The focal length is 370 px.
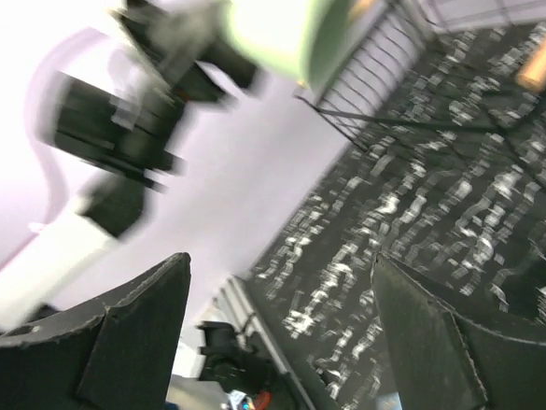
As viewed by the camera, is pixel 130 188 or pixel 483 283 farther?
pixel 483 283

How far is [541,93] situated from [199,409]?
0.81 meters

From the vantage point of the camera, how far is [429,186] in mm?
600

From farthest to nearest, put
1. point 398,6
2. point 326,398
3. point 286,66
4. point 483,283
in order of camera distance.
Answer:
1. point 398,6
2. point 326,398
3. point 483,283
4. point 286,66

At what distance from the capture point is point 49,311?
0.46 meters

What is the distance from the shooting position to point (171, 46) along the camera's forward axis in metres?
0.30

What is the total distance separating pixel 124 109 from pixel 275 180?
1.653ft

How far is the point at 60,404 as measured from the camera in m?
0.07

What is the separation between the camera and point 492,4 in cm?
66.1

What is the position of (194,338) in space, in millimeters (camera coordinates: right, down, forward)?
(-118, 202, 549)

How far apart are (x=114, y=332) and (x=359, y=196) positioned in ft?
2.19

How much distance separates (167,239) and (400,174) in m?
0.51

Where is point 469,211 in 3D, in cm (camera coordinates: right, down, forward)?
(28.5, 0.9, 52.0)

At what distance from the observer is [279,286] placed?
0.75 m

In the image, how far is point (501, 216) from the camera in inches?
18.88

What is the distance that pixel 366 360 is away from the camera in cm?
51.0

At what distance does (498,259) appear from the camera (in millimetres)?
451

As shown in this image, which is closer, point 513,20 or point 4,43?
point 4,43

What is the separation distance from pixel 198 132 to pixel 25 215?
1.201 feet

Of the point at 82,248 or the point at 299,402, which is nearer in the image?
the point at 82,248

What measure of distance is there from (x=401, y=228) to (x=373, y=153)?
0.22m

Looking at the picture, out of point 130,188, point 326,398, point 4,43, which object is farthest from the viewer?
point 4,43

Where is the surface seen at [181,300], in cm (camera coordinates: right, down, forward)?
(-3.4, 3.6, 13.8)
